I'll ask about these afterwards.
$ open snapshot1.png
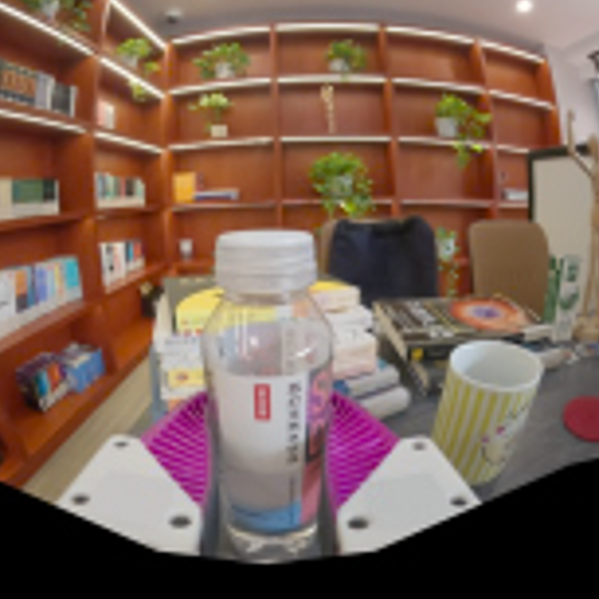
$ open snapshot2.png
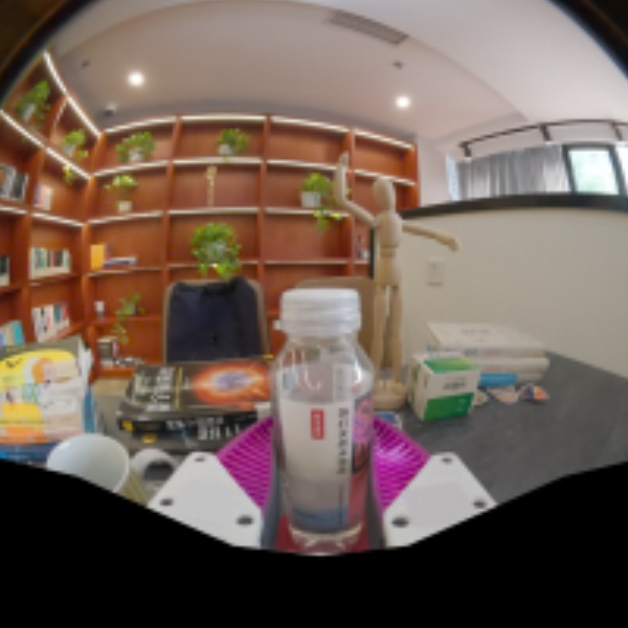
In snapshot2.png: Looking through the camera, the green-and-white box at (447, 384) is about 31.9 centimetres away.
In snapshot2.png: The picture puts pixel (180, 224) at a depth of 202.2 centimetres.
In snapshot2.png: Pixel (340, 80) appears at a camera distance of 154.2 centimetres.
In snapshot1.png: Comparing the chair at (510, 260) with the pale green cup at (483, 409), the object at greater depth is the chair.
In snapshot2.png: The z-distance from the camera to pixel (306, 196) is 215.6 centimetres.
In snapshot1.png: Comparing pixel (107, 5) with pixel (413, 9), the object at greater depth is pixel (413, 9).
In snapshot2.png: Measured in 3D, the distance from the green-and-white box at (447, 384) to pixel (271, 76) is 227.5 centimetres.
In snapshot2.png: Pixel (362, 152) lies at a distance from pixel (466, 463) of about 281.5 centimetres.
